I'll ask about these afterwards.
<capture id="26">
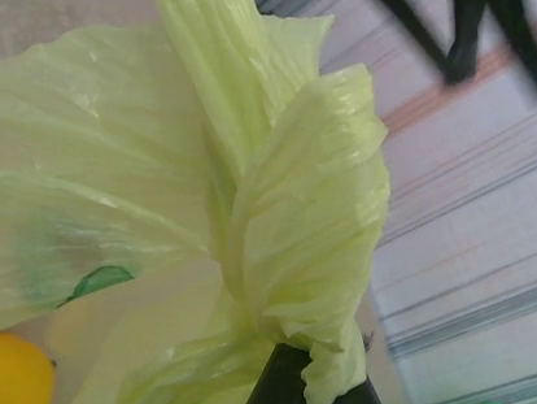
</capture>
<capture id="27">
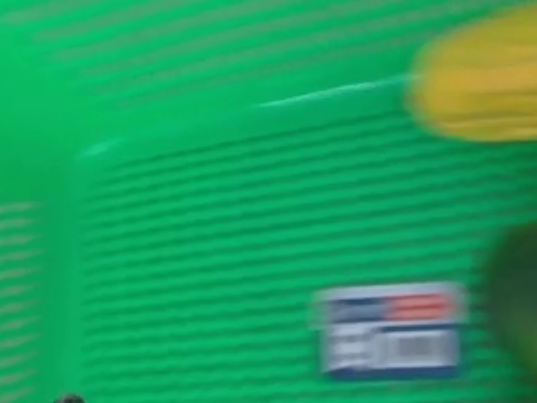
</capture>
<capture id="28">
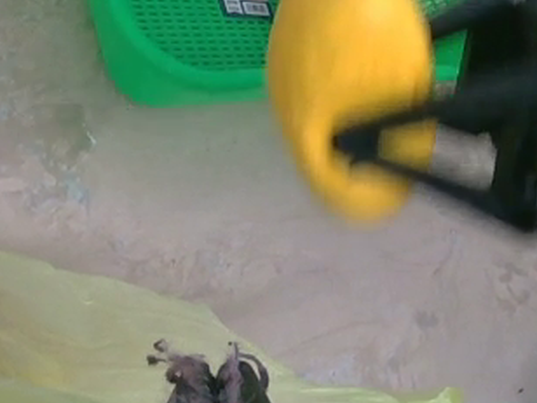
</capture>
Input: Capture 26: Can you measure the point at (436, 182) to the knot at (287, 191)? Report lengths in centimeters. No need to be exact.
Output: 57 cm
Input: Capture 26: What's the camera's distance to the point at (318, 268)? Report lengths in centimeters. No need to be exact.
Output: 9 cm
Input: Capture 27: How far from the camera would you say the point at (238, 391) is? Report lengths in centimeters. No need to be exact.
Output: 28 cm
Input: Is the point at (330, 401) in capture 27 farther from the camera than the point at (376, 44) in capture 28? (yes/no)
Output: yes
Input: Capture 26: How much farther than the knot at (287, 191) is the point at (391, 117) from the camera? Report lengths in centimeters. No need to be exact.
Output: 58 cm
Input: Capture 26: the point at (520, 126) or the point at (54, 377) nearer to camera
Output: the point at (54, 377)
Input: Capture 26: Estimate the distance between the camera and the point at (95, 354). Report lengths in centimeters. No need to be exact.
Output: 34 cm
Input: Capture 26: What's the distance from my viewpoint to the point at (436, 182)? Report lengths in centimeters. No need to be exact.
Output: 62 cm
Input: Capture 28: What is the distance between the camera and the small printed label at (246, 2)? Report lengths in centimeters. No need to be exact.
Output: 59 cm
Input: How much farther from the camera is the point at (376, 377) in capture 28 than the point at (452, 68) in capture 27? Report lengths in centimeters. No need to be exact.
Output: 30 cm
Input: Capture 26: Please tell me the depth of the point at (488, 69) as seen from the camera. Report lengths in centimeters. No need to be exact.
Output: 59 cm
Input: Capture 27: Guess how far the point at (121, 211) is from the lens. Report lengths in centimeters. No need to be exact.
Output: 32 cm
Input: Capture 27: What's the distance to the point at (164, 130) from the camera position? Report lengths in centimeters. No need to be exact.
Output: 32 cm
